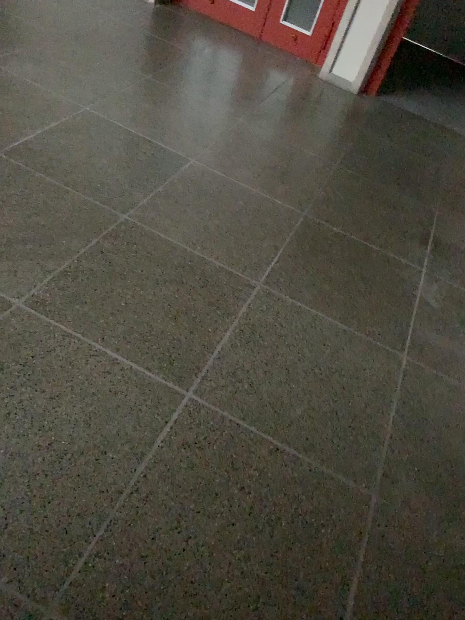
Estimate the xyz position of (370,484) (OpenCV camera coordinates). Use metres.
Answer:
(0.45, 0.58, 1.66)

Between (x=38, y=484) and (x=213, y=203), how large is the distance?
1.60 metres

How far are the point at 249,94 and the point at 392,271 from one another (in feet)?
6.10

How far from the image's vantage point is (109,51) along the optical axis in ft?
11.5

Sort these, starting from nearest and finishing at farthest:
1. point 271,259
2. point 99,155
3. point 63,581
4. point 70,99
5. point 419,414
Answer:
point 63,581 < point 419,414 < point 271,259 < point 99,155 < point 70,99

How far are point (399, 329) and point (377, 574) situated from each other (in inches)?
42.3

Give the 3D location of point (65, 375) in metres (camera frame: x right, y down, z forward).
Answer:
(-0.53, 0.23, 1.64)

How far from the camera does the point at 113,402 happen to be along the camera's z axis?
1.62 metres

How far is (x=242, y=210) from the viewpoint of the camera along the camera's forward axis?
2594 millimetres

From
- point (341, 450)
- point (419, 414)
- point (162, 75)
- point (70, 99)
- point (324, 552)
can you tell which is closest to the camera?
point (324, 552)

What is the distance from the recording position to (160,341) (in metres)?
1.84

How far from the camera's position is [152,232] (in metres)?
2.27

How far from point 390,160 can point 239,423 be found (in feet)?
8.34

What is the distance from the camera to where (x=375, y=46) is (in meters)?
3.96

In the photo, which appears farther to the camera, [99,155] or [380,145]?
[380,145]

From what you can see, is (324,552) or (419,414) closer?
(324,552)

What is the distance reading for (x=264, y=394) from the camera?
180 cm

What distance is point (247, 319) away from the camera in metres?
2.05

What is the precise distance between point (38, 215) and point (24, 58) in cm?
154

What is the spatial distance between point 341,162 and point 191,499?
97.8 inches

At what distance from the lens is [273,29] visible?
4426mm

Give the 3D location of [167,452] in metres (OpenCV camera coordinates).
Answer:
(-0.19, 0.45, 1.55)
